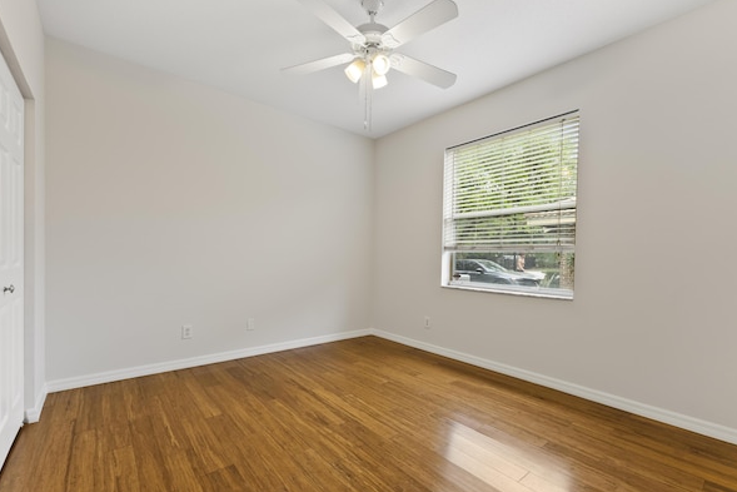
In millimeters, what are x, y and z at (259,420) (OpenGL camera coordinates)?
(-741, -1184, -2342)

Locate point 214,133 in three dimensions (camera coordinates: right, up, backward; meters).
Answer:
(-1.54, 1.12, -3.50)

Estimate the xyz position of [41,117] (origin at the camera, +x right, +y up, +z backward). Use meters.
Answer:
(-2.35, 0.93, -2.51)

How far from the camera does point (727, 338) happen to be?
217 centimetres

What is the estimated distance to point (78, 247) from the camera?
111 inches

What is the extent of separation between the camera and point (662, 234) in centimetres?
242

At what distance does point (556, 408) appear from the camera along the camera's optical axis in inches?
101

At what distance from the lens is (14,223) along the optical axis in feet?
6.50

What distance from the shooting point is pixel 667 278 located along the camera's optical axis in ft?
7.84

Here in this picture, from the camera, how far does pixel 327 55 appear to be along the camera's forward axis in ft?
9.45

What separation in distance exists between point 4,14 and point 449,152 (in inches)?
138

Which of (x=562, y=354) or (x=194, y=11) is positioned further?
(x=562, y=354)

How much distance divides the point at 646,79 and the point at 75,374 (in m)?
4.89

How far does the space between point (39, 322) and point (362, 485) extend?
245cm

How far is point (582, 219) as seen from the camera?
9.25 feet

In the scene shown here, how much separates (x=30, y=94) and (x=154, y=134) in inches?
39.4

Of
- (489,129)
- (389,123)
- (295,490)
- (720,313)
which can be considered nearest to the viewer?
(295,490)

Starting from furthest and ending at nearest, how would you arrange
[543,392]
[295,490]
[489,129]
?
[489,129] > [543,392] > [295,490]

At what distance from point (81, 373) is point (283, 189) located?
248 centimetres

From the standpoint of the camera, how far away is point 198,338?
341cm

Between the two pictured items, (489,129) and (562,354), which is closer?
(562,354)

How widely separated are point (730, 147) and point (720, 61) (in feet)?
1.77
